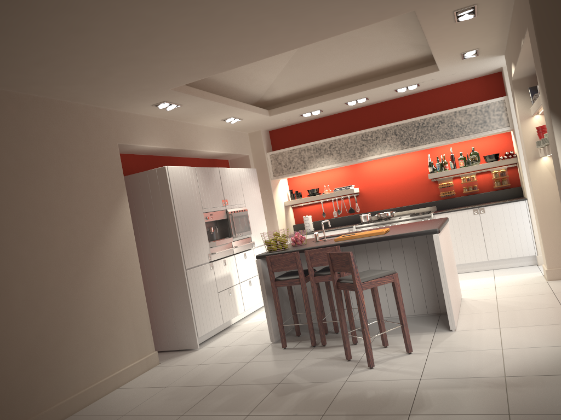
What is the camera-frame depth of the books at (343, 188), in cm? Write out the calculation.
Edges: (333, 190), (354, 186)
Actual size across the line of sight ≈ 38.8 cm
Apparent size = √((354 − 333)² + (190 − 186)²) = 21 px
Focal length ≈ 490 px
Depth = focal length × actual size ÷ apparent size = 490 × 38.8 ÷ 21 = 905.3 cm
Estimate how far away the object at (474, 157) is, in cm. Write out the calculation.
Edges: (472, 146), (475, 164)
Actual size across the line of sight ≈ 30.6 cm
Apparent size = √((475 − 472)² + (164 − 146)²) = 18 px
Depth = focal length × actual size ÷ apparent size = 490 × 30.6 ÷ 18 = 833.0 cm
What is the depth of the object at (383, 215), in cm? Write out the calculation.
Edges: (374, 215), (394, 213)
Actual size across the line of sight ≈ 35.3 cm
Apparent size = √((394 − 374)² + (215 − 213)²) = 20 px
Depth = focal length × actual size ÷ apparent size = 490 × 35.3 ÷ 20 = 864.9 cm
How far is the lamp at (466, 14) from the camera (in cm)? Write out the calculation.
Edges: (454, 17), (477, 10)
Actual size across the line of sight ≈ 22.3 cm
Apparent size = √((477 − 454)² + (17 − 10)²) = 24 px
Depth = focal length × actual size ÷ apparent size = 490 × 22.3 ÷ 24 = 455.3 cm
